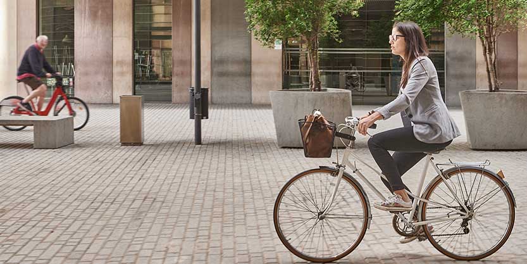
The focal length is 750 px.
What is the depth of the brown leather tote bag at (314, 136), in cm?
504.3
